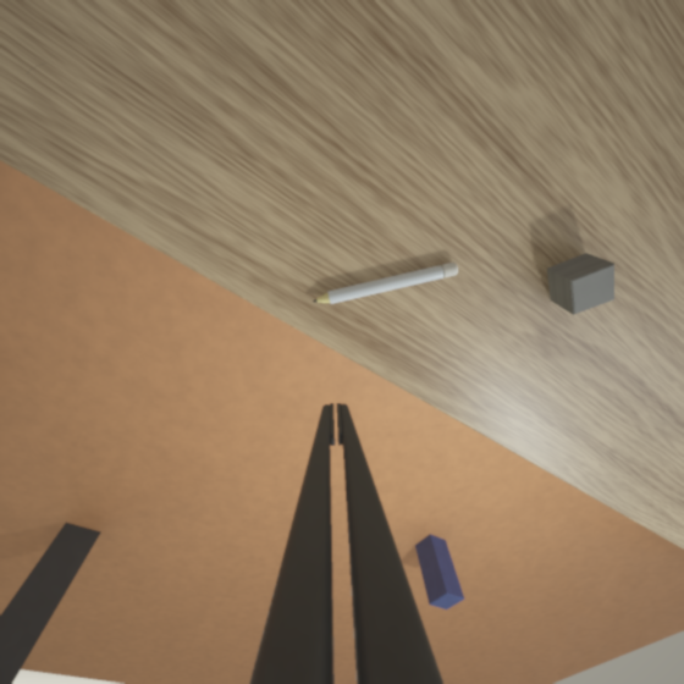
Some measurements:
the pen seen at (389, 283) observed depth: 21.6 centimeters.
point-to-point distance point (66, 1)–the pen seen at (389, 283): 20.7 centimeters.
greater camera distance (point (148, 136), the block seen at (582, 282)): The block seen at (582, 282).
point (75, 535) observed depth: 168.1 centimeters.
point (66, 1) z distance from camera: 14.9 centimeters.
more distant of point (143, 345) / point (629, 445): Point (143, 345).
measured depth of point (156, 312): 115.4 centimeters.
